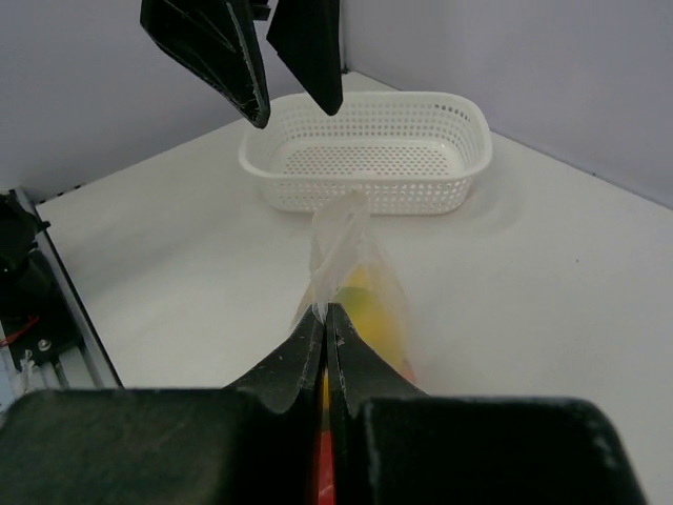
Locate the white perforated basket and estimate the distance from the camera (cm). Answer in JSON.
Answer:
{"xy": [369, 154], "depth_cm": 70.8}

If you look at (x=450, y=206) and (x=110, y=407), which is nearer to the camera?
(x=110, y=407)

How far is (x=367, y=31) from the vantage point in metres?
0.885

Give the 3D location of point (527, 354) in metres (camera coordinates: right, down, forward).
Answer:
(0.204, 0.105, 0.438)

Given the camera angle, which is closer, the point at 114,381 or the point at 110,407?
the point at 110,407

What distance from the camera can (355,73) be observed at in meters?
0.952

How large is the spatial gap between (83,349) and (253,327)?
0.658ft

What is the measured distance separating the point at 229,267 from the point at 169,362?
0.476 ft

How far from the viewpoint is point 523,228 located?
1.864 feet

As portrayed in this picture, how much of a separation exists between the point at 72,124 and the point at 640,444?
903mm

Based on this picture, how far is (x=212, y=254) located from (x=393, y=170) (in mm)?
313

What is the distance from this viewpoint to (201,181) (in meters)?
0.688

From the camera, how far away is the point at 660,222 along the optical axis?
0.560m

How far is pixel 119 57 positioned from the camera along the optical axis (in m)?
0.698

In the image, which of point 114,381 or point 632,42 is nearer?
point 114,381

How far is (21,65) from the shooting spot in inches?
24.54

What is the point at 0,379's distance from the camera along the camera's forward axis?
453mm

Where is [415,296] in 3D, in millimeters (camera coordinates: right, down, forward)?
(97, 49, 501)
